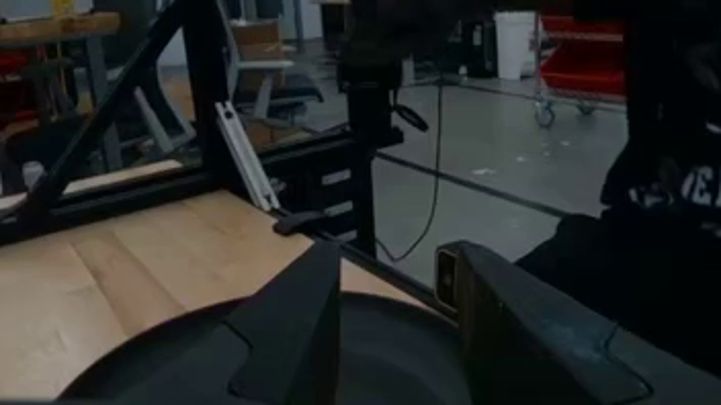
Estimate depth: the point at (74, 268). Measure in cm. Maybe 62.2 centimetres.
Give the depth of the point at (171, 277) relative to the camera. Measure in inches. It's roughly 23.3 inches from the lens.
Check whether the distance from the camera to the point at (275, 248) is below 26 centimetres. No
